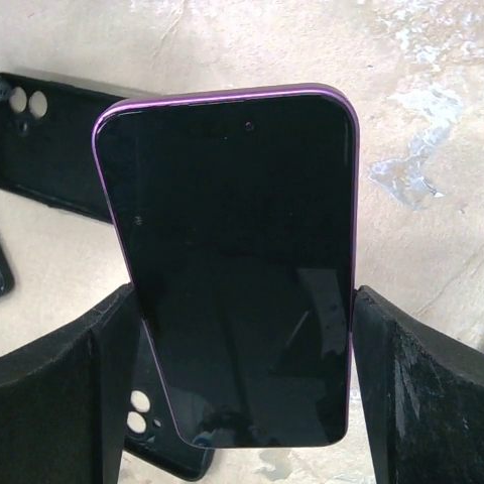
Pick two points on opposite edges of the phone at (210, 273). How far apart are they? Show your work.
Physical span ≈ 6.8 cm
Opposite edges: (132, 280), (353, 261)
Span in pixels = √((353 − 132)² + (280 − 261)²) = 222 px
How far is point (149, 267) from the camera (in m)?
0.134
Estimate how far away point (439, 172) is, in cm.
21.5
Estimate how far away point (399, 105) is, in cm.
21.5
